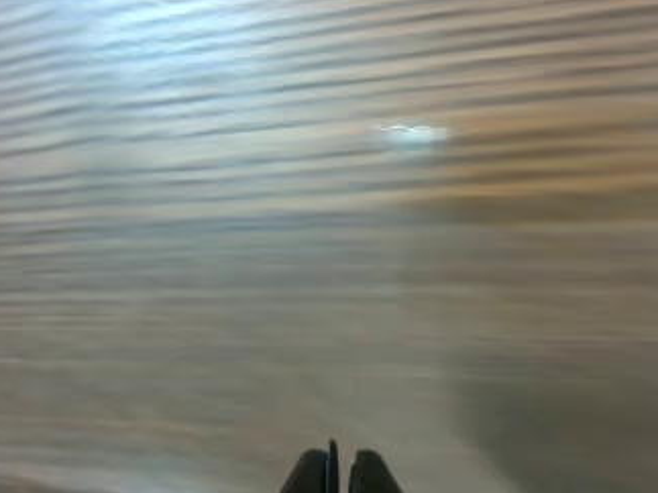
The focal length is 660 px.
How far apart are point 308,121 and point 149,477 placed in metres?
0.091

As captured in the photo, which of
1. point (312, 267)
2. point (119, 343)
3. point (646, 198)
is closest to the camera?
point (646, 198)

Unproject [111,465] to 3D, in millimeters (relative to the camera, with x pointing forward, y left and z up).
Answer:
(153, 50, -50)

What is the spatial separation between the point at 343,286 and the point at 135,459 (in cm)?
6.9

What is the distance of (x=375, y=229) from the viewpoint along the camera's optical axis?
0.374ft

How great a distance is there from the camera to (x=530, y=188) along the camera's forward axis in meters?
0.104

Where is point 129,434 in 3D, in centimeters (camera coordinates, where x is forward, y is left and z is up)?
(14.8, 4.4, -4.2)

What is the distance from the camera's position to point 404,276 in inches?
4.53

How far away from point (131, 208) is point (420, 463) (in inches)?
2.92

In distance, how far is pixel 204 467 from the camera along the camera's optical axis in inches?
5.67

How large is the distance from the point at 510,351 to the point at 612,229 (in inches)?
1.07

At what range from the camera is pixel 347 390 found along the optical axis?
0.414 feet

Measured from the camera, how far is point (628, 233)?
0.101m

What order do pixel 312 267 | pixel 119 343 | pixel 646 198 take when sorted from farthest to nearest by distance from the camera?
pixel 119 343 → pixel 312 267 → pixel 646 198

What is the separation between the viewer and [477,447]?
12.1cm

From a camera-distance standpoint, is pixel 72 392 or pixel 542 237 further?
pixel 72 392

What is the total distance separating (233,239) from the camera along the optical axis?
0.124 metres

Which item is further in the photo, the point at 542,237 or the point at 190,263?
the point at 190,263

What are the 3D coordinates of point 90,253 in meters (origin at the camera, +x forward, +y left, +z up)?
(0.135, 0.048, -0.001)

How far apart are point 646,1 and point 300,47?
5.2cm

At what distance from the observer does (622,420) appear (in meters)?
0.111

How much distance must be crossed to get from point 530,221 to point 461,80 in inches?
0.98

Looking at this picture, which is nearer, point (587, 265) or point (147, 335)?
point (587, 265)
